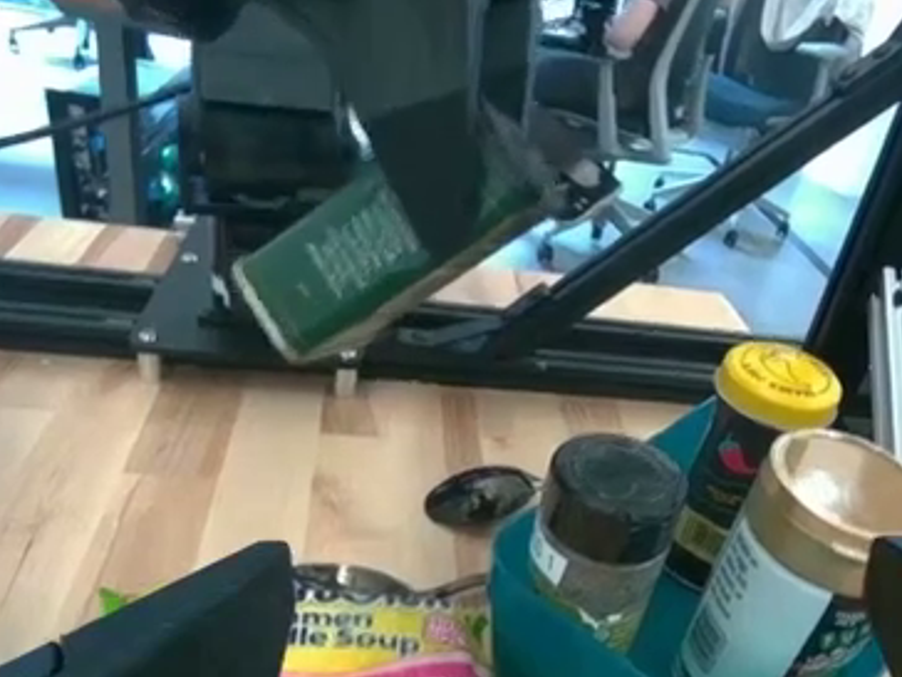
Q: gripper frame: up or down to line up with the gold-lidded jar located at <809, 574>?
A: Down.
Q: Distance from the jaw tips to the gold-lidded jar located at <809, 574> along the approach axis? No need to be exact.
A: 13 centimeters.
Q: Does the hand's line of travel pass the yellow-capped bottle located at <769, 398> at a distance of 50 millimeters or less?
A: No.
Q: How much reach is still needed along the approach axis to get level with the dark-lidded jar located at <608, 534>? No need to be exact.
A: 12 centimeters.
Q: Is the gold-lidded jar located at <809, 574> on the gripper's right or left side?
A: Right.
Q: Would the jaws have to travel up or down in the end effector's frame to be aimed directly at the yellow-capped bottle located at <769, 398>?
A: Down.
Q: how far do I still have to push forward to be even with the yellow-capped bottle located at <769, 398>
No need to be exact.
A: 20 centimeters.
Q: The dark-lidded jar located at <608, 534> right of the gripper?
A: Yes.
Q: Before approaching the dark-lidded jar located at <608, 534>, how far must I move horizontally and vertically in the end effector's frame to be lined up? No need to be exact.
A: Right: 2 centimeters / down: 6 centimeters.
